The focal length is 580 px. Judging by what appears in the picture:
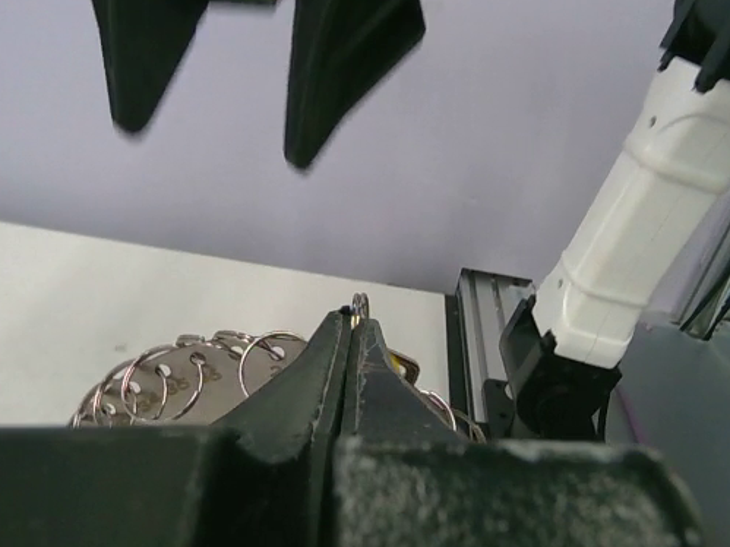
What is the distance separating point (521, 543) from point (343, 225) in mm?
699

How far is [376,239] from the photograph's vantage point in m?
0.731

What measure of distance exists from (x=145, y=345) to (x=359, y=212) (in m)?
0.296

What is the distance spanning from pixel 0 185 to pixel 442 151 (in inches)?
22.16

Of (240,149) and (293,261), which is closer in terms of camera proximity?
(240,149)

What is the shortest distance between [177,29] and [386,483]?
0.261m

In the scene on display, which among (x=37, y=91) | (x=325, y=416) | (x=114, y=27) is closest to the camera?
(x=325, y=416)

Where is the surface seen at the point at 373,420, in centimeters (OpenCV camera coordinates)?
(0.1, 2.1, 8.2)

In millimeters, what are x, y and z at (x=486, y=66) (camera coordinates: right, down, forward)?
(130, -221, 608)

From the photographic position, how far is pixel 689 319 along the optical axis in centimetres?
70.4

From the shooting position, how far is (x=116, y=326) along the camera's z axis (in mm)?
572

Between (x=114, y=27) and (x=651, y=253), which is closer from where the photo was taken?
(x=114, y=27)

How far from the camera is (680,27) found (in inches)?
12.41

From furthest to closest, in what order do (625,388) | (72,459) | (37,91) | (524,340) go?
(37,91) → (625,388) → (524,340) → (72,459)

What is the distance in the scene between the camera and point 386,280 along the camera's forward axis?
76.0 cm

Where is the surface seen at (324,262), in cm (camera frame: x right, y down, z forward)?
(-5.3, -1.5, 75.4)

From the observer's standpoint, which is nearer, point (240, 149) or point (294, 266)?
point (240, 149)

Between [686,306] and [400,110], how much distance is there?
433 millimetres

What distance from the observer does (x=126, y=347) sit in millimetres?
548

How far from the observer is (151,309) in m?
0.601

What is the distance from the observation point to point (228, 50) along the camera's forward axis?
0.624 meters

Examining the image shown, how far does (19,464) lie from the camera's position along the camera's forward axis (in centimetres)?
3.3

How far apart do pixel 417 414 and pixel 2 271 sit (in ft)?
2.183
